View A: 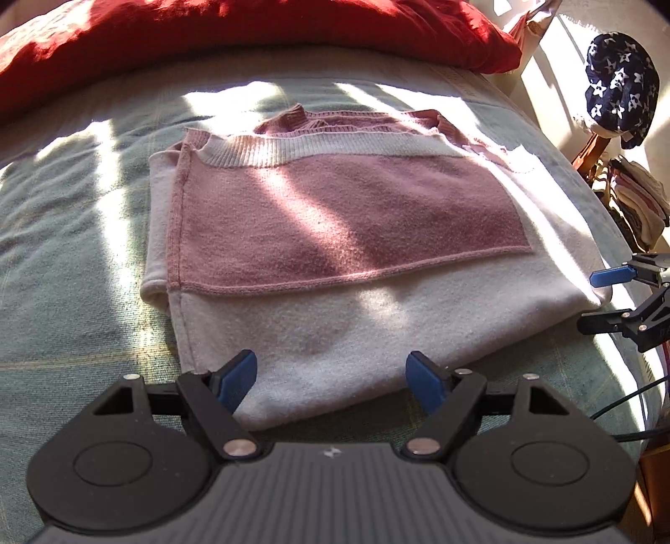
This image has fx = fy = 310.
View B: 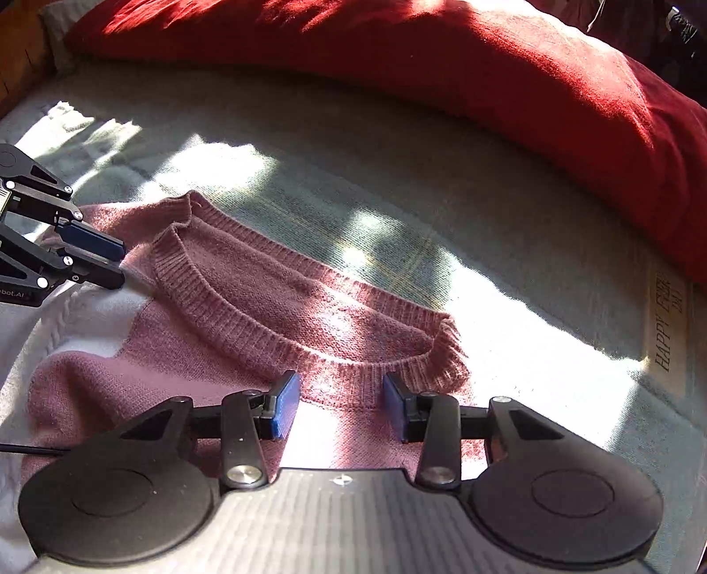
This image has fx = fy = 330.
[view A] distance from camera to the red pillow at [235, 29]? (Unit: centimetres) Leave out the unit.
35.9
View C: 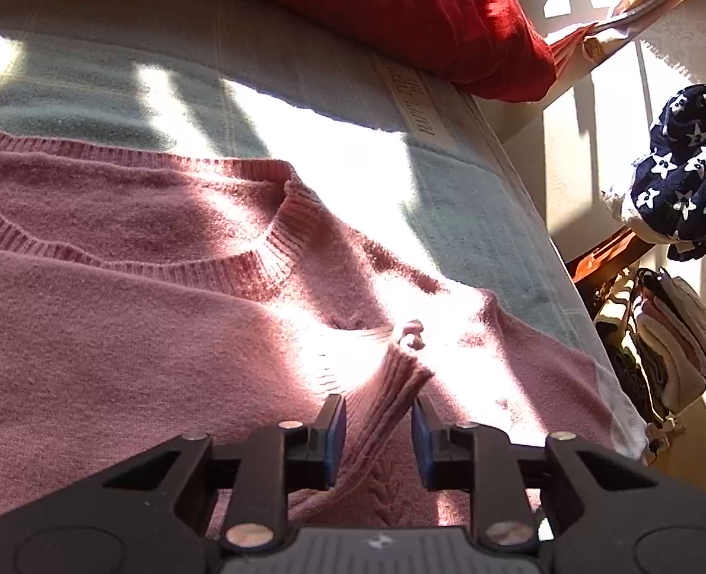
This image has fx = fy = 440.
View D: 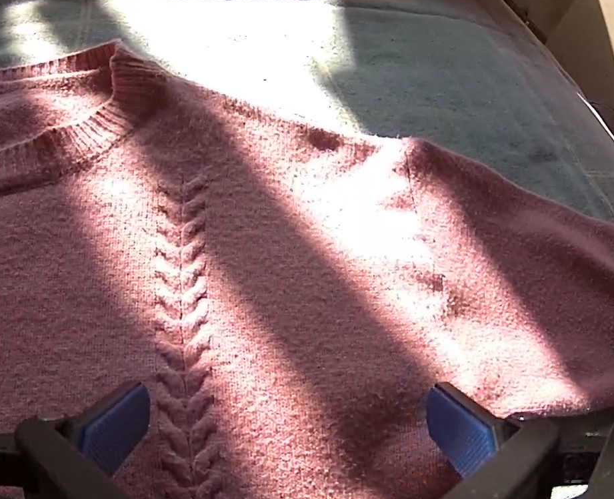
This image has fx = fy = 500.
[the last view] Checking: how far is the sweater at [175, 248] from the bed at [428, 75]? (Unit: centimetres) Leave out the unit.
24.4
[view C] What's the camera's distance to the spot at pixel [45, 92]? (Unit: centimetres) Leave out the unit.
19.5
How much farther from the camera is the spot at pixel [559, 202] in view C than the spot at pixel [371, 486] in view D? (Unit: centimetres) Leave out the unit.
131.4
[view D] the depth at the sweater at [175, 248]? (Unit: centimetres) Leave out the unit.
20.2
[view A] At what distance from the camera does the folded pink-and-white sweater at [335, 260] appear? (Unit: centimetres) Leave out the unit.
20.9
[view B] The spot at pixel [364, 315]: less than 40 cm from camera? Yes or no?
Yes
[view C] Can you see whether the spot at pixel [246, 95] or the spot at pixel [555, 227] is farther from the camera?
spot at pixel [555, 227]
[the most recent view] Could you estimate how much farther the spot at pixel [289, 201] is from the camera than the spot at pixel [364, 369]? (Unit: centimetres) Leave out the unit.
4.2
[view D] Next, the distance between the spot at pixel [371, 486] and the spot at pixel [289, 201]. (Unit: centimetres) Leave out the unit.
13.3
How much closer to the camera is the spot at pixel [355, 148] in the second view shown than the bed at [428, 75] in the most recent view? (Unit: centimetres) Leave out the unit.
7.8
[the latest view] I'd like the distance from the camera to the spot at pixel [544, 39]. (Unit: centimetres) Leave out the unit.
159.6
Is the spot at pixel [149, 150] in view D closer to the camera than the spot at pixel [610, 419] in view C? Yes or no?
Yes
